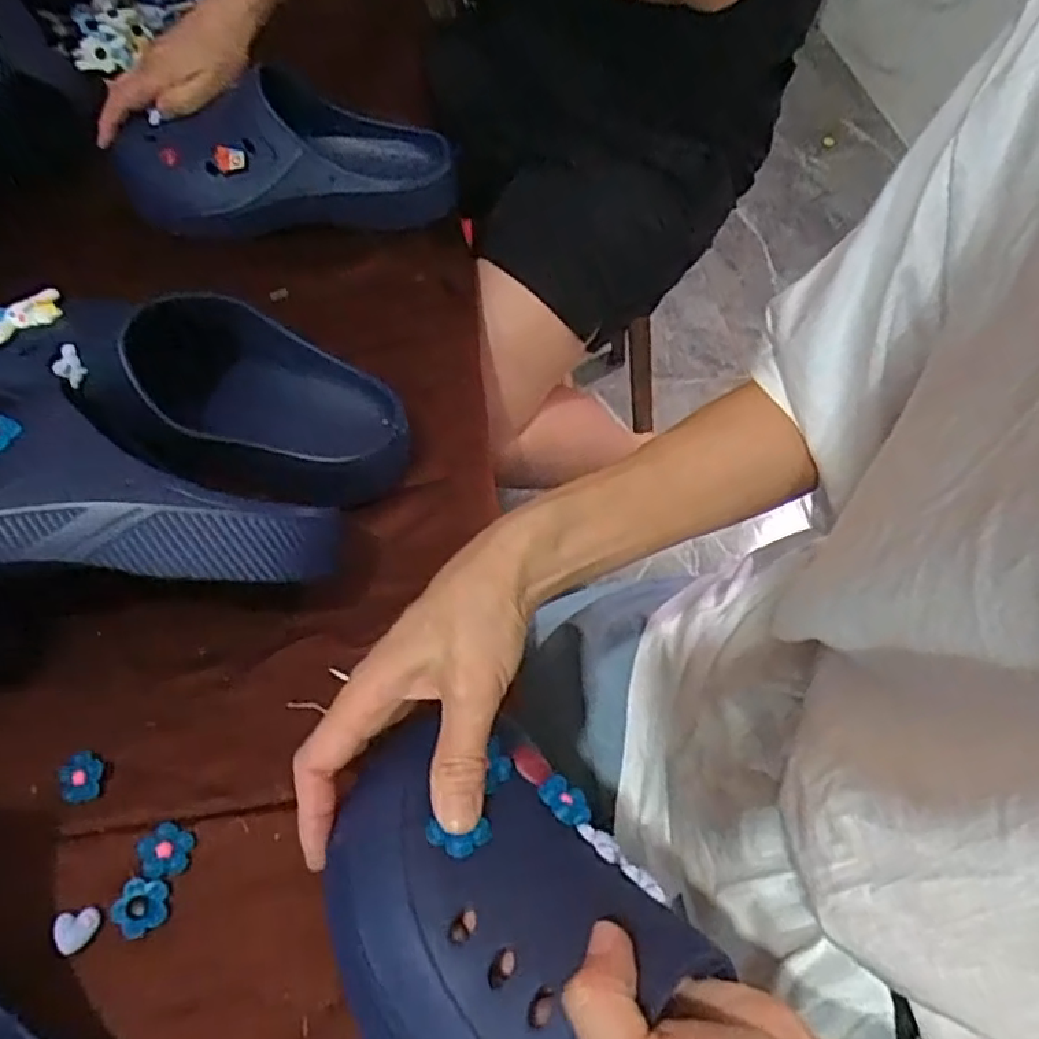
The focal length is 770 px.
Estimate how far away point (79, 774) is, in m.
0.391
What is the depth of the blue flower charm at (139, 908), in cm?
36.5
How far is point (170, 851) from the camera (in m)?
0.375
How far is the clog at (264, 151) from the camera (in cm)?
60.4
